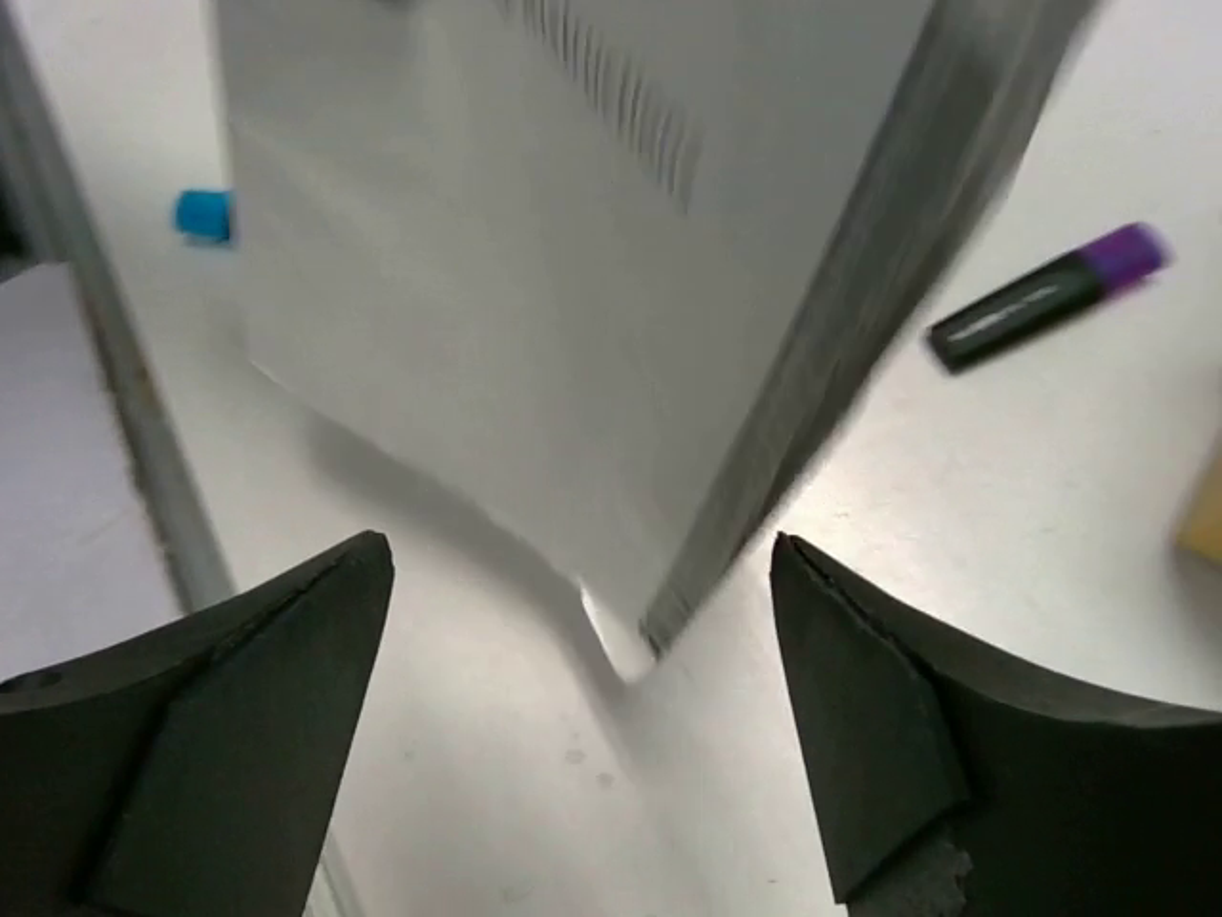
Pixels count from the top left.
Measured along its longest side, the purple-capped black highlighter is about 108 mm.
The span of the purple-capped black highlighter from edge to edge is 25 mm.
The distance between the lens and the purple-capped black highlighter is 321 mm.
